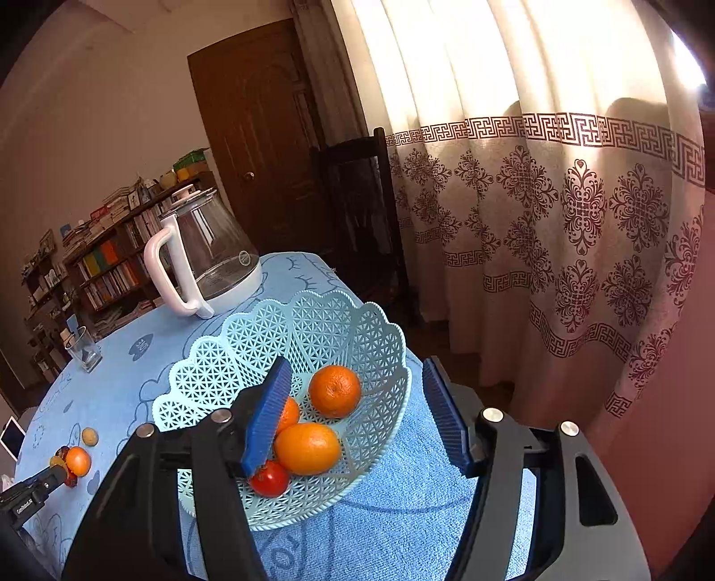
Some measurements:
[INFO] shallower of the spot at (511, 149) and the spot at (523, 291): The spot at (511, 149)
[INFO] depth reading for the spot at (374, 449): 139 millimetres
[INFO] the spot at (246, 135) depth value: 1596 millimetres
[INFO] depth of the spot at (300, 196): 1895 millimetres
